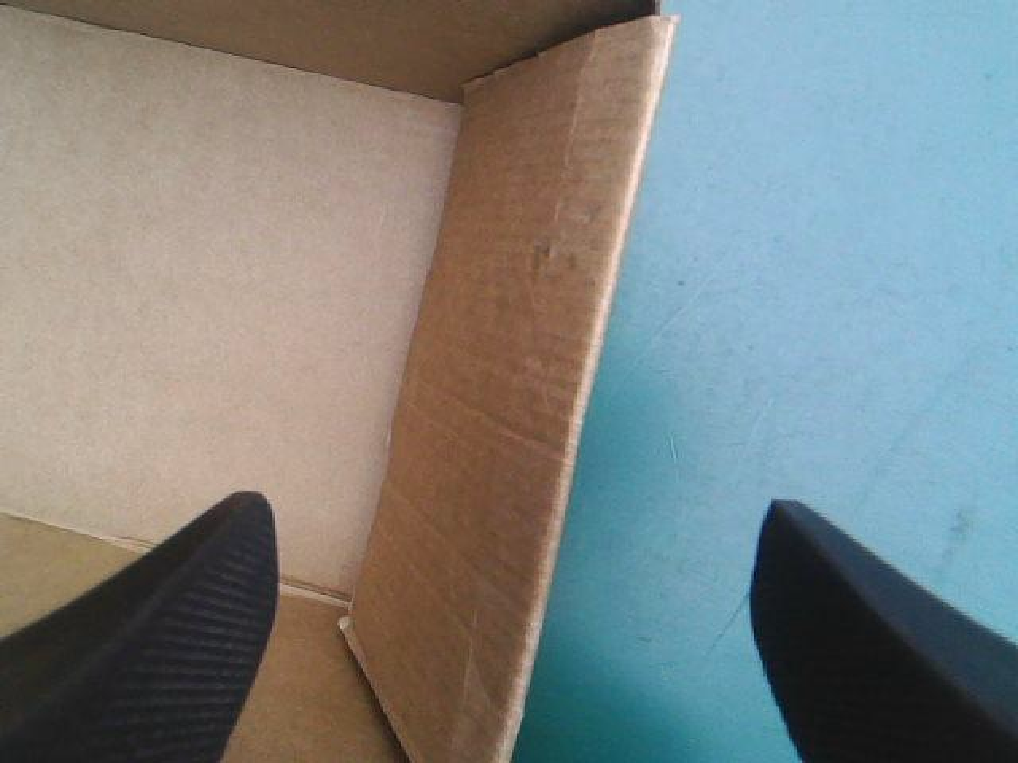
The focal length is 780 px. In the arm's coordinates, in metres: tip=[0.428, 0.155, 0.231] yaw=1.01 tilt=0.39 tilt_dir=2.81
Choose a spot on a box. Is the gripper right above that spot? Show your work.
Box: pixel (312, 239)
Where the gripper would land: (530, 506)
Gap right in the picture ≈ -0.085 m
Gap up in the picture ≈ 0.071 m
Picture right, in the arm's axes = (cos(yaw), sin(yaw)) = (cos(1.01), sin(1.01)) = (0.532, 0.847)
Picture up, in the arm's axes = (-sin(yaw), cos(yaw)) = (-0.847, 0.532)
Move = gap right · picture right + gap up · picture up = -0.085 · (0.532, 0.847) + 0.071 · (-0.847, 0.532) = (-0.105, -0.034) m
New position = tip + move = (0.428, 0.155) + (-0.105, -0.034) = (0.323, 0.121) m
Distance to move = √((-0.105)² + (-0.034)²) = 0.110 m
Lined up (within 0.02 m)? 0.110 ≥ 0.02, so no
